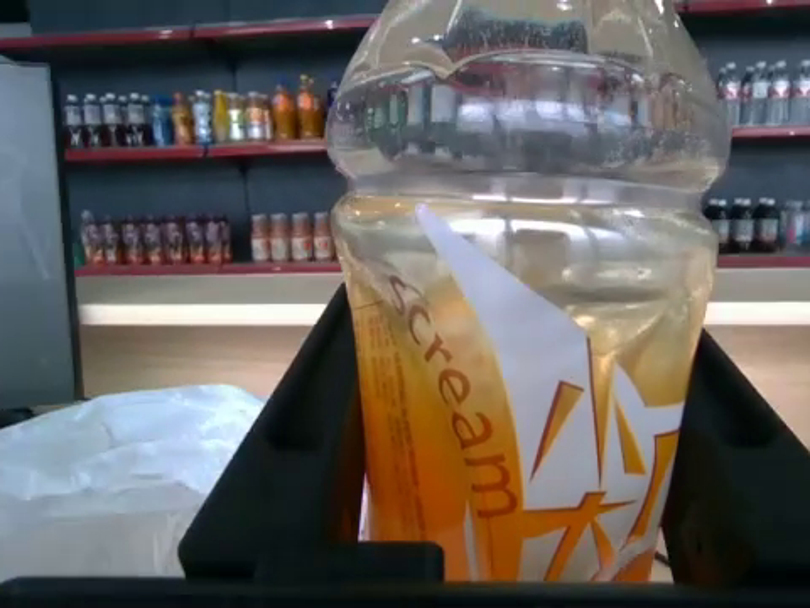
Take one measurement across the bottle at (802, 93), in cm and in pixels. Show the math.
Physical size ≈ 18.2 cm
Edges: (802, 61), (802, 124)
Apparent size = 124 − 61 = 63 px
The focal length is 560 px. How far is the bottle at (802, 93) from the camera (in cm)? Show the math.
Depth = focal length × physical size / apparent size = 560 × 18.2 / 63 = 161.8 cm
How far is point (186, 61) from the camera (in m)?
1.78
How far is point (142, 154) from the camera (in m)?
1.65
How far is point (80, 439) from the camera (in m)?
0.31
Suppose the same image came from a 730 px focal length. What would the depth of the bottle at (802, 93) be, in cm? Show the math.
Depth = focal length × physical size / apparent size = 730 × 18.2 / 63 = 210.9 cm
